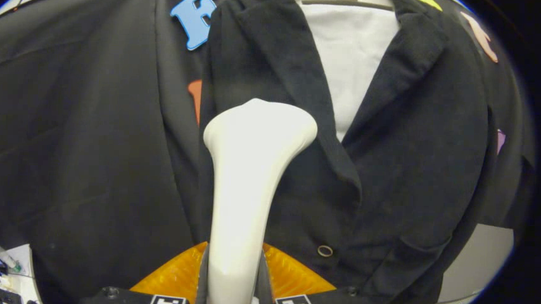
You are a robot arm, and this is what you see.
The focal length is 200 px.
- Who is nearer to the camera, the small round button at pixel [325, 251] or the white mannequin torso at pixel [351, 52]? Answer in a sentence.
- In the depth comparison of the small round button at pixel [325, 251] and the white mannequin torso at pixel [351, 52], the closer one is the white mannequin torso.
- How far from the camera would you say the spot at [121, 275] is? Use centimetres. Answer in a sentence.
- The estimated depth of the spot at [121, 275] from the camera is 72.0 centimetres.
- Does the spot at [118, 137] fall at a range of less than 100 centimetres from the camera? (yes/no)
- yes
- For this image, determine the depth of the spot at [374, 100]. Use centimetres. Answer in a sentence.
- Along the camera's viewing axis, the spot at [374, 100] is 17.9 centimetres out.
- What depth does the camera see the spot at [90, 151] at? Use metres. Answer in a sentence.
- The spot at [90, 151] has a depth from the camera of 0.542 metres.
